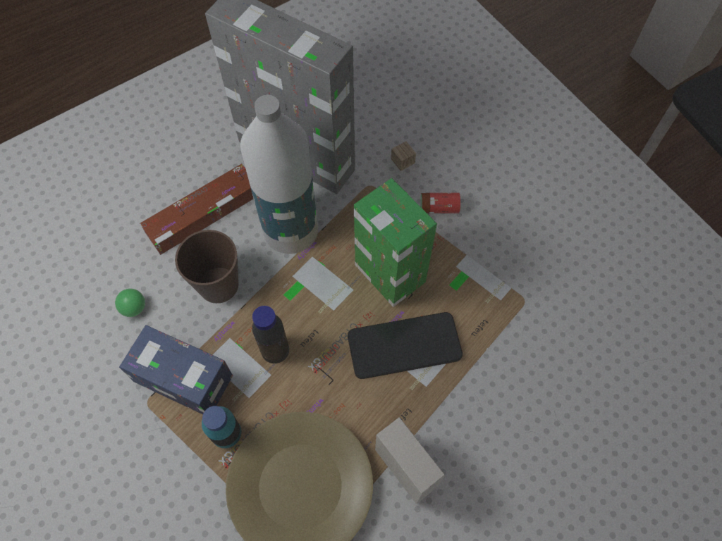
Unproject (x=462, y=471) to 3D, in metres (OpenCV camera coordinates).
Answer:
(0.139, 0.276, 0.970)

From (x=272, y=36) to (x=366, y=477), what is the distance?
0.60 meters

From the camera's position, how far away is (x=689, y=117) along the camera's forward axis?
1686 mm

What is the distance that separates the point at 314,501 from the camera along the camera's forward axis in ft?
3.11

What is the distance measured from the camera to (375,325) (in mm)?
1053

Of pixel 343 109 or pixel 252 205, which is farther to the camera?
pixel 252 205

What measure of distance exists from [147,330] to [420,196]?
18.81 inches

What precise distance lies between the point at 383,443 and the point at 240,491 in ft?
0.70

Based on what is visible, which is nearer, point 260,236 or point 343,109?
point 343,109

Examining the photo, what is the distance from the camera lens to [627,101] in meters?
2.27

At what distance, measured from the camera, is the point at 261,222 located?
106.6cm

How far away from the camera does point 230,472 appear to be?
950mm

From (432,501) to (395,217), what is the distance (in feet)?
1.26

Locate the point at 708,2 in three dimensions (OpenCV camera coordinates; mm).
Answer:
(972, -751, 1981)

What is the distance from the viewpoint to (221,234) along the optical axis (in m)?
1.02

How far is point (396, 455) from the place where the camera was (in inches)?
34.74

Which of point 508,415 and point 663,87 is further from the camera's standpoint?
point 663,87

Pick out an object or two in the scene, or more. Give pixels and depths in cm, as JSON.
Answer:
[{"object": "box", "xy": [291, 75], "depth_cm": 95.0}, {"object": "cup", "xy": [209, 265], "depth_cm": 108.8}]
